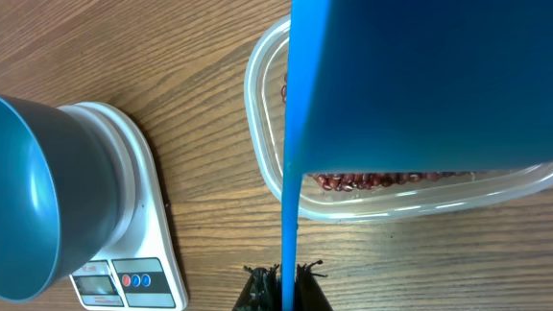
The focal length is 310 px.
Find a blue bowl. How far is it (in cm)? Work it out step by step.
Location: (69, 159)
Opposite edges: (52, 108), (52, 282)
Size in pixels = 282 - 108 = 174 px
True size ≈ 13.2 cm
Distance from the camera = focal length · true size / size in pixels = 310 · 13.2 / 174 = 23.5 cm
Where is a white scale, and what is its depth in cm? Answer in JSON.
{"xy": [129, 281], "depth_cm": 31.6}
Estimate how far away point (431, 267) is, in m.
0.223
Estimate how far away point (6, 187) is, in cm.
29.9
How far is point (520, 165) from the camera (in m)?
0.153
